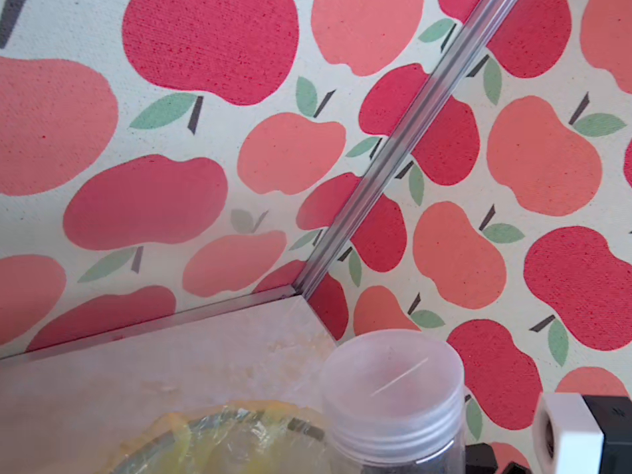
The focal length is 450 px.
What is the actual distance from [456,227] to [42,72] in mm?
559

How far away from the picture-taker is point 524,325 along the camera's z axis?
0.655 m

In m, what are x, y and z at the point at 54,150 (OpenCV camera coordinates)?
(-0.224, -0.071, 0.459)

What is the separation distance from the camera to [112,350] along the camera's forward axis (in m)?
0.632

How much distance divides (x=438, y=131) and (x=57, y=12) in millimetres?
531

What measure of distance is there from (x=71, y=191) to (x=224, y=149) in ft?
0.527

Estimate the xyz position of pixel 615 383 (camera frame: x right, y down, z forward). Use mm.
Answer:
(437, 201, 569)

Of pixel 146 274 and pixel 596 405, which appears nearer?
pixel 596 405

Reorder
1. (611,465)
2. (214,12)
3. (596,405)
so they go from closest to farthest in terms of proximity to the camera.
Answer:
1. (611,465)
2. (596,405)
3. (214,12)

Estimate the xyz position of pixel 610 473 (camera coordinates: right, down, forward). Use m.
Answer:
(0.119, 0.090, 0.157)

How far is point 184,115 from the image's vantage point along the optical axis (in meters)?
0.512

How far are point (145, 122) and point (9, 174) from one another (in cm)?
11.7

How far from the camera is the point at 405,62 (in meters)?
0.664

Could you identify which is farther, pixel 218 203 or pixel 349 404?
pixel 218 203

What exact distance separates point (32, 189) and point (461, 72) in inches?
22.69

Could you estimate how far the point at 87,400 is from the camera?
0.574m

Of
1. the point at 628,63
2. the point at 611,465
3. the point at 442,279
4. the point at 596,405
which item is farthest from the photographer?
the point at 442,279

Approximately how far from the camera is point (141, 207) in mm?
564

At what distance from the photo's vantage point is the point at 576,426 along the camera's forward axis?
6.38 inches

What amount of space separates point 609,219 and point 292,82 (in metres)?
0.464

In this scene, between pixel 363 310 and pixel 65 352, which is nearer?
pixel 65 352

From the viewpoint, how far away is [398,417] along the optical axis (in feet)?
0.547

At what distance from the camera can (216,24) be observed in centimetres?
46.5
